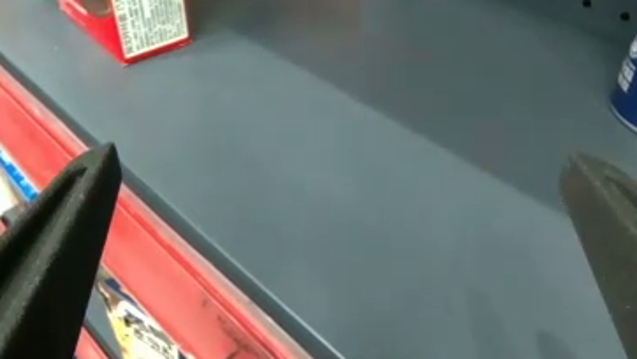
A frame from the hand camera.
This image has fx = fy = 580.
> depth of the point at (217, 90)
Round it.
0.36 m, roughly.
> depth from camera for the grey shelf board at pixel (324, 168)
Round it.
Estimated at 0.31 m.
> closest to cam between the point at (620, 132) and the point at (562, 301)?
Should be the point at (562, 301).
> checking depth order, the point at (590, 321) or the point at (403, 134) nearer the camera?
the point at (590, 321)
